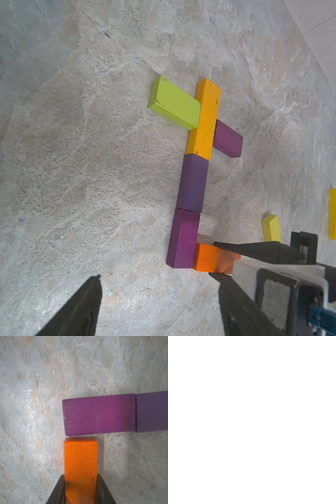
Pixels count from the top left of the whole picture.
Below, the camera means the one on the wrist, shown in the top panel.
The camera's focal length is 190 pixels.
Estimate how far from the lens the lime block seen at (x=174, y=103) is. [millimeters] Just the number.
197

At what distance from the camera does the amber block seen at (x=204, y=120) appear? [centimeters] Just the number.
22.3

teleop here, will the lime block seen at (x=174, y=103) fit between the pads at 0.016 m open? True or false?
false

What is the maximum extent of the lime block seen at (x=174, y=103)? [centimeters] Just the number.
6.1

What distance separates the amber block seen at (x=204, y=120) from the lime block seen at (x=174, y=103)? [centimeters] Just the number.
4.5

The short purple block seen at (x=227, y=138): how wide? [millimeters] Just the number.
32

